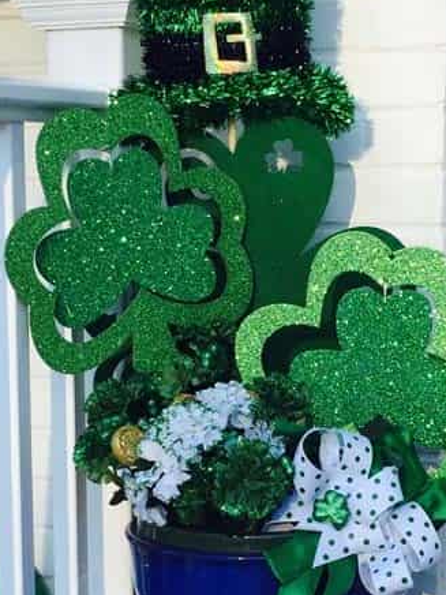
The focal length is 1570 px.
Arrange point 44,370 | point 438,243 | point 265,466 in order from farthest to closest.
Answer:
point 44,370 → point 438,243 → point 265,466

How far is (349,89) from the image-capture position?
249 cm

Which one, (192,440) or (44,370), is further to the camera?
(44,370)

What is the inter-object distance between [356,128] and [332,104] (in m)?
0.23

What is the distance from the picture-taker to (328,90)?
7.41ft

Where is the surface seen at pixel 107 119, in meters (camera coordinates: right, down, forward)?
(-0.16, -0.25, 2.24)

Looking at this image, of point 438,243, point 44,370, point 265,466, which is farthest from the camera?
point 44,370

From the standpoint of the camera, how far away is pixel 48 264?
7.28ft

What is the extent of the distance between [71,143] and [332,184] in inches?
15.6

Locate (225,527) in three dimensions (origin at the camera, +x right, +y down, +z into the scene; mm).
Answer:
(4, 315, 2148)

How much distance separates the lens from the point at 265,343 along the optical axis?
2.32m

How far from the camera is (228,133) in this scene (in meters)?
2.42

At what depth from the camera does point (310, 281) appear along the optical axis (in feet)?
7.42

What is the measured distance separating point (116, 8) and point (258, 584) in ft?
2.89

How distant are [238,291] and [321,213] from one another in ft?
0.59

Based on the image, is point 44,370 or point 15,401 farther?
point 44,370

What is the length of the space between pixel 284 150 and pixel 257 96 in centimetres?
15

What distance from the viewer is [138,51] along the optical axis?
2.44 meters

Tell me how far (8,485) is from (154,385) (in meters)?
0.26

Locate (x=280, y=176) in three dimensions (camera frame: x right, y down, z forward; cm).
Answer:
(8, -18, 234)

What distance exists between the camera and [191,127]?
91.7 inches

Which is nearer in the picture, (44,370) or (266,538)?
(266,538)

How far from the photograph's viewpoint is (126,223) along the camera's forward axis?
2.24m
